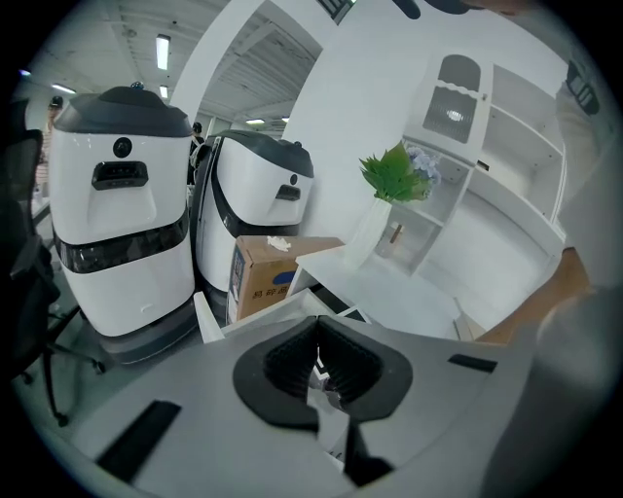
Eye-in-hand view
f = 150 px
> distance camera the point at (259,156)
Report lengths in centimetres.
About 51.0 cm.
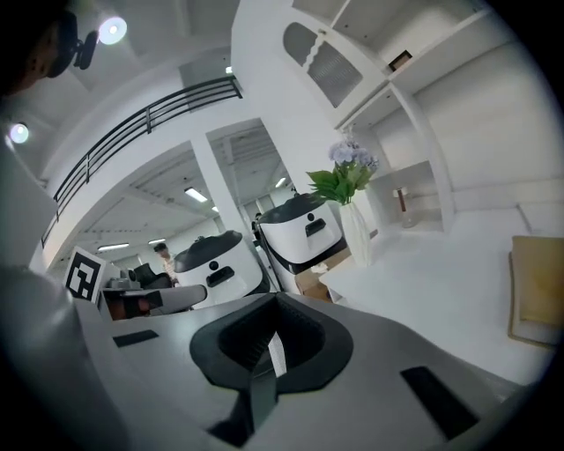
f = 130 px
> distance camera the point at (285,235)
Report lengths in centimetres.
About 82.4 cm.
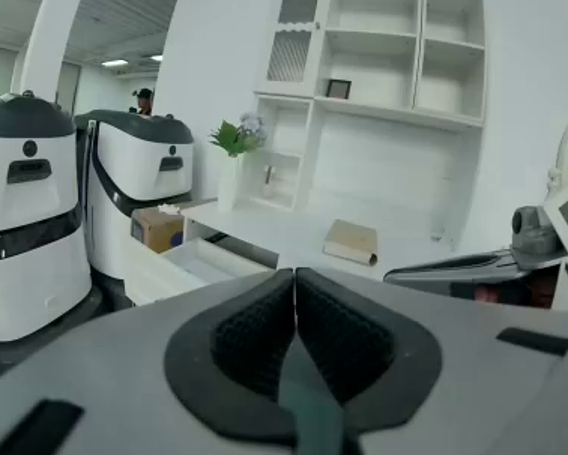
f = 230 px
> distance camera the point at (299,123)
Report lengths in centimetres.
About 111.3 cm.
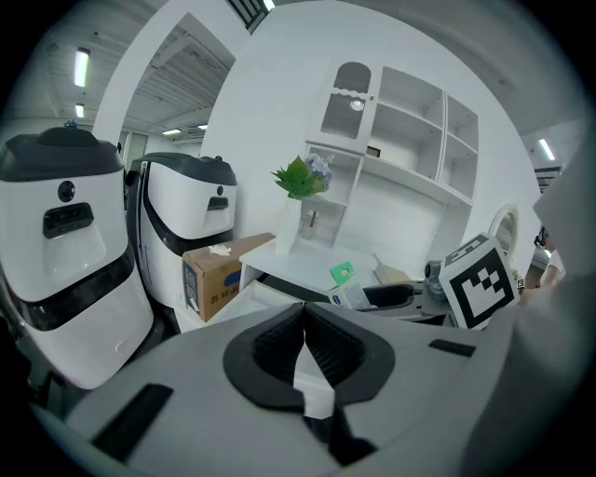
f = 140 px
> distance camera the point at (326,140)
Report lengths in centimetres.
About 59.6 cm.
